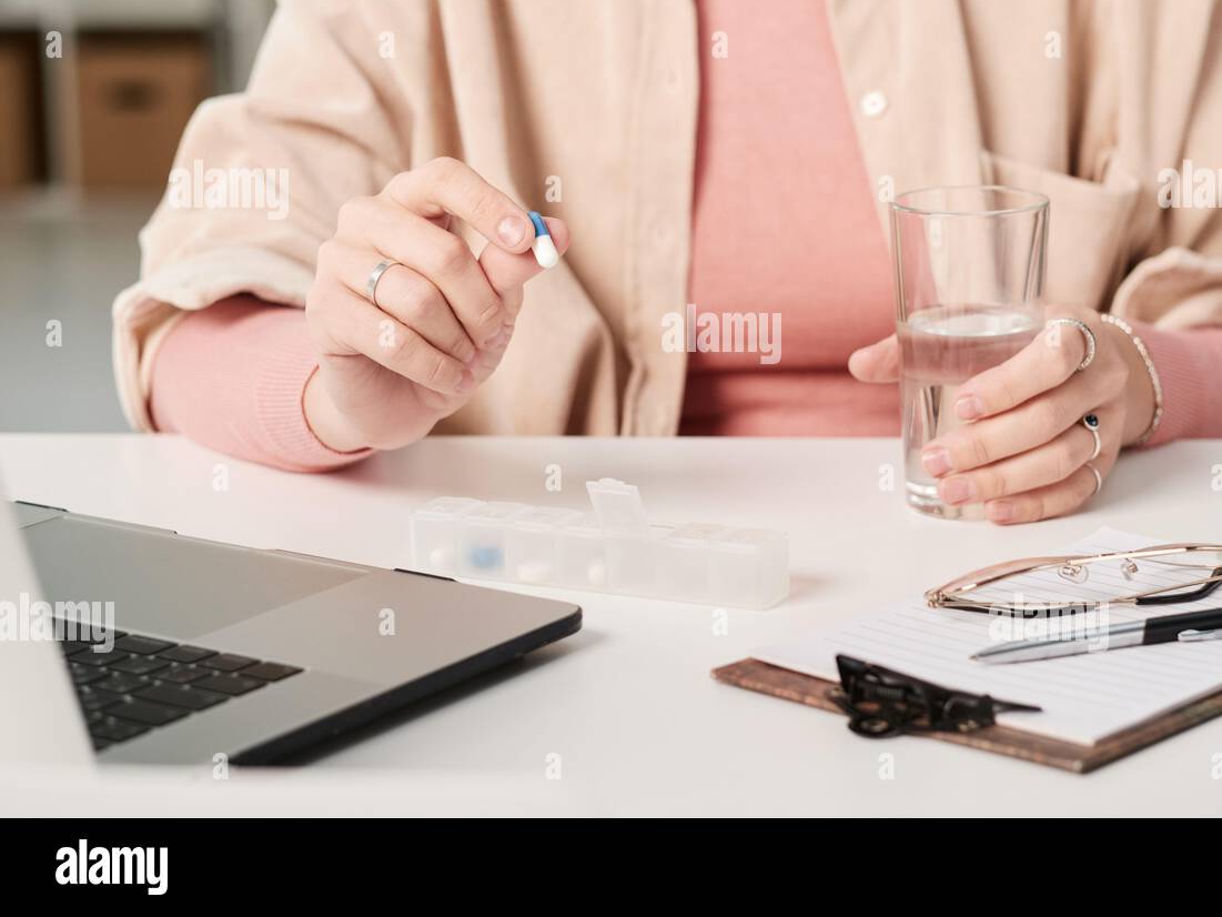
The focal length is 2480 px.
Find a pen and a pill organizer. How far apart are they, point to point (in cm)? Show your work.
Pen: pixel (1167, 630), depth ≈ 91.8 cm
Pill organizer: pixel (599, 551), depth ≈ 101.3 cm
Gap in the image plane ≈ 21.6 cm
Depth gap = 101.3 − 91.8 = 9.5 cm
Distance = √(gap in the image plane² + depth gap²) = √(21.6² + 9.5²) = 23.6 cm
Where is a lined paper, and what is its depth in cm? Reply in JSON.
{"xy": [1112, 672], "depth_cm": 89.1}
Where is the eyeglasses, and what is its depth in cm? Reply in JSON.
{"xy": [1102, 580], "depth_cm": 99.9}
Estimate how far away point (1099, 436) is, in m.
1.141
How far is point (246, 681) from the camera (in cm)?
86.8
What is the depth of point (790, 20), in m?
1.432
